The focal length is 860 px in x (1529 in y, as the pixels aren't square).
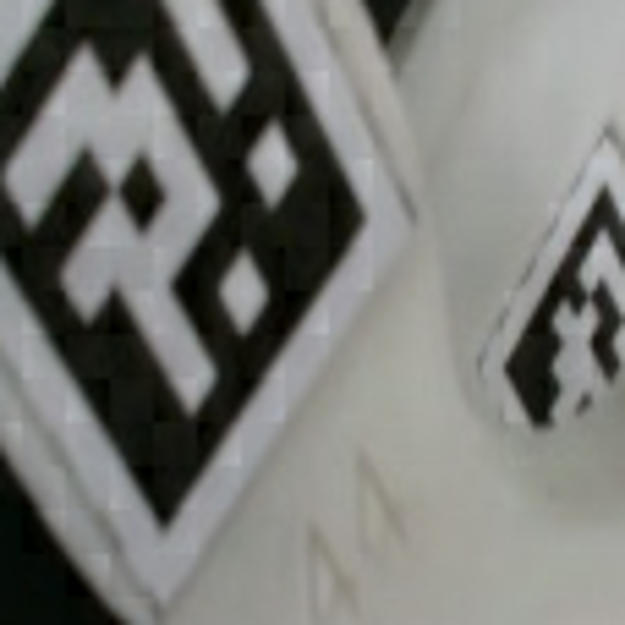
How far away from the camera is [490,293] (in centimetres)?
11.4

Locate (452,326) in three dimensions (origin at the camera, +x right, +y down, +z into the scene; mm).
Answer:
(18, 1, 113)

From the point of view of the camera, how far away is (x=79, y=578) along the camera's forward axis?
111 mm

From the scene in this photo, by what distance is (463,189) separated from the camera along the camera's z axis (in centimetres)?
11.3

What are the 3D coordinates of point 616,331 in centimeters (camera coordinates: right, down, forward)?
(4.2, 0.1, 11.7)

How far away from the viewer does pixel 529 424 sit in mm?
116

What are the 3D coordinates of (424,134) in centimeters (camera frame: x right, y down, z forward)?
(1.3, -1.1, 9.8)

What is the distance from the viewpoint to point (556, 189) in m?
0.115

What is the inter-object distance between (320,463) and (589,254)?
0.192 feet

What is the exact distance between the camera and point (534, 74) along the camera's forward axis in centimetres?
11.4

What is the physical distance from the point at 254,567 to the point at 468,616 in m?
0.020

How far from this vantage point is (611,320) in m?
0.117

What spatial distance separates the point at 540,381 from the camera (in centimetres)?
11.6

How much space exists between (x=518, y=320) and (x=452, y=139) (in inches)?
0.64

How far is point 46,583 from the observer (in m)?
0.111
